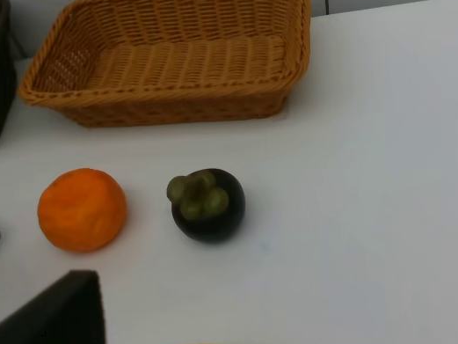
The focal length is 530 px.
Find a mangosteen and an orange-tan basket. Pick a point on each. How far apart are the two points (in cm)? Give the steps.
Mangosteen: at (207, 203), depth ≈ 42.1 cm
Orange-tan basket: at (167, 97), depth ≈ 50.1 cm
Difference across the image ≈ 10.4 cm
Depth difference = 50.1 - 42.1 = 8.0 cm
Straight-line distance = sqrt(difference across the image^2 + depth difference^2) = sqrt(10.4^2 + 8.0^2) = 13.1 cm
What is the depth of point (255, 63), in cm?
62.9
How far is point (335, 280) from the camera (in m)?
0.418
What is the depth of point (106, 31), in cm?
67.7
